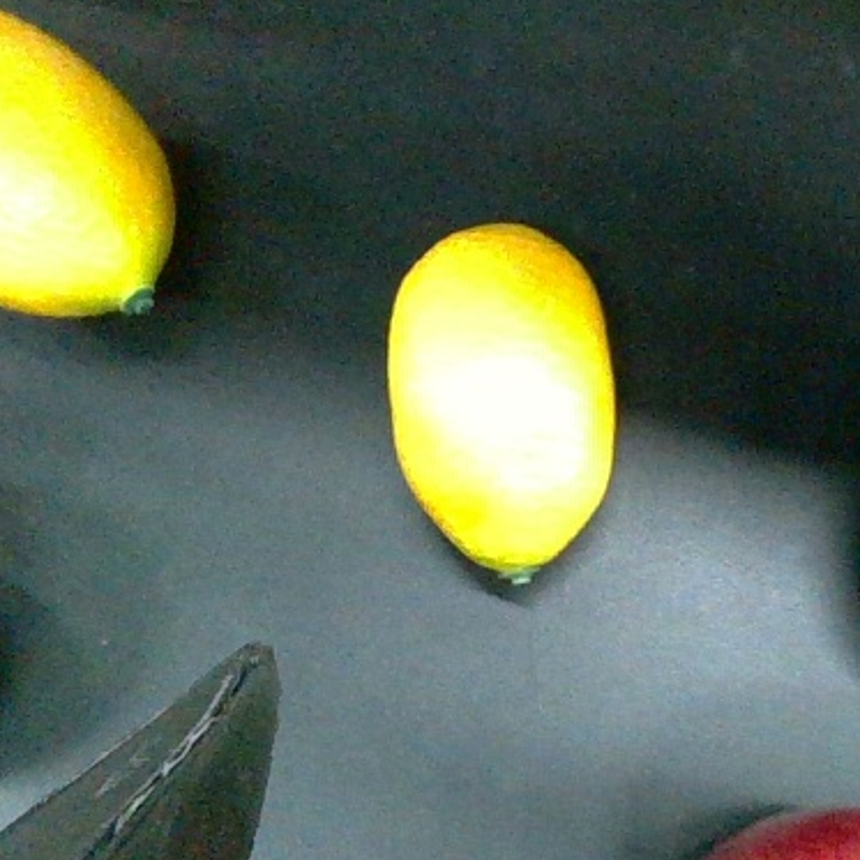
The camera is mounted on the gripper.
What horizontal direction in the frame should the dark grey flat shelf board at pixel 711,141 be shifted so that it lines up with the gripper?
a) left
b) right
a)
From what you can see on screen, is the dark grey flat shelf board at pixel 711,141 up or down from the bright yellow oval lemon?
a) down
b) up
b)
Should the gripper translate right or left in the image frame to decrease separation from the bright yellow oval lemon?
a) right
b) left
b)
